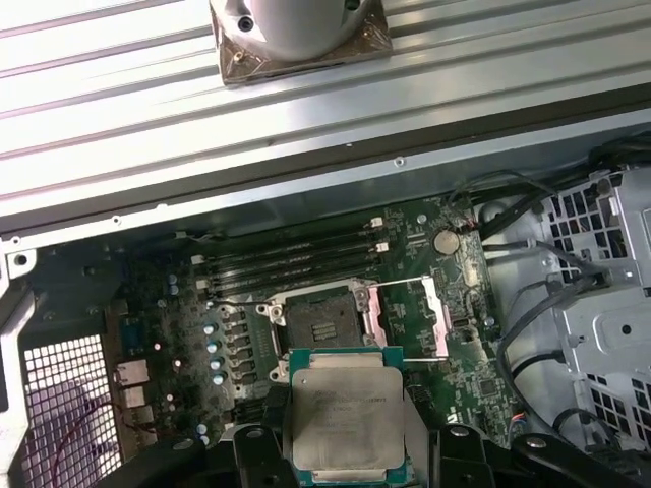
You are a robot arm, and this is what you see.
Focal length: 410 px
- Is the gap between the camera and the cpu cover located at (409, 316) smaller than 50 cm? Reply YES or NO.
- YES
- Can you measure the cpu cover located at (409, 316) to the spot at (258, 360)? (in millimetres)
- Close to 129 mm.
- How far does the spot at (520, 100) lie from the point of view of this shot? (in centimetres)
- It's 36.1 cm away.
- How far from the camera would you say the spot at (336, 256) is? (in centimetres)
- About 33.5 cm.
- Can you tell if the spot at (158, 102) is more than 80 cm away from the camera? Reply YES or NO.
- NO
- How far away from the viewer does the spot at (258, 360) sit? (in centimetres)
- That's 33.1 cm.
